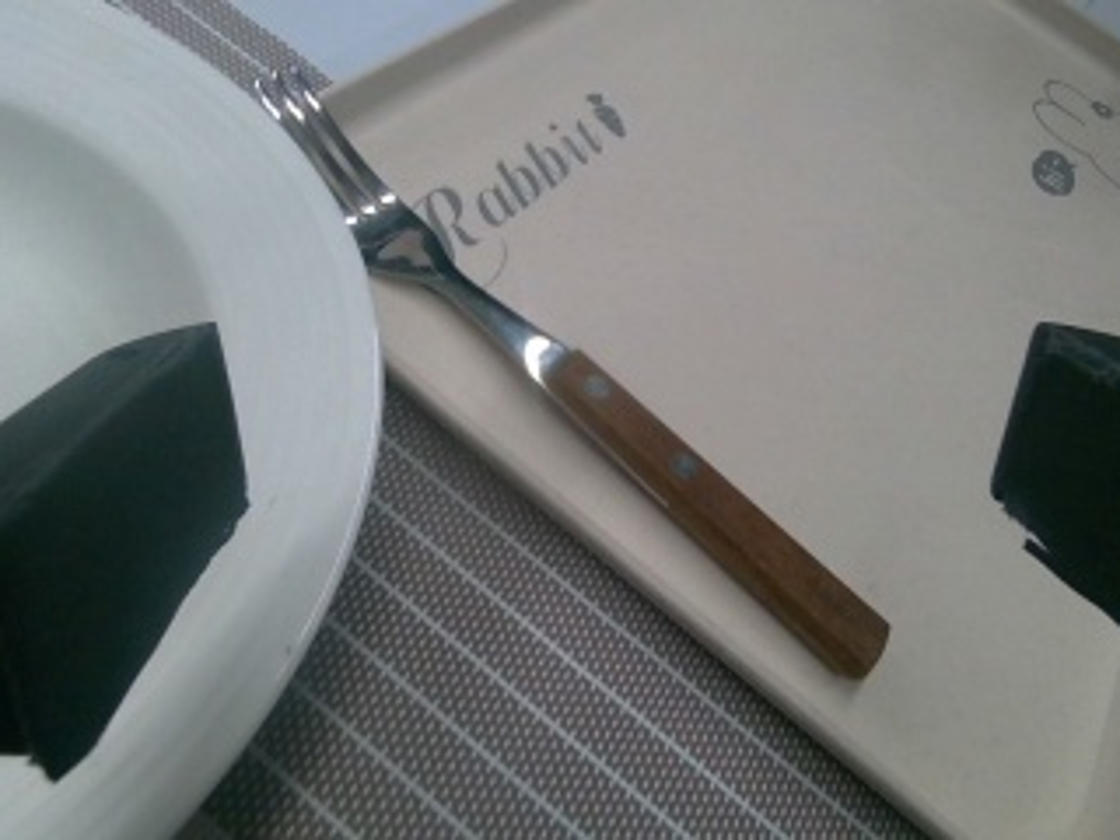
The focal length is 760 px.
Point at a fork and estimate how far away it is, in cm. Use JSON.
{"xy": [764, 558], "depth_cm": 17.0}
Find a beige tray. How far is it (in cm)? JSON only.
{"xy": [803, 250], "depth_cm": 23.9}
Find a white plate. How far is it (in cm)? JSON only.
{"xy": [78, 204], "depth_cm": 16.3}
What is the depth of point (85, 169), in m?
0.16
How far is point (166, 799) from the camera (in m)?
0.10
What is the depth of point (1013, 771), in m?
0.17
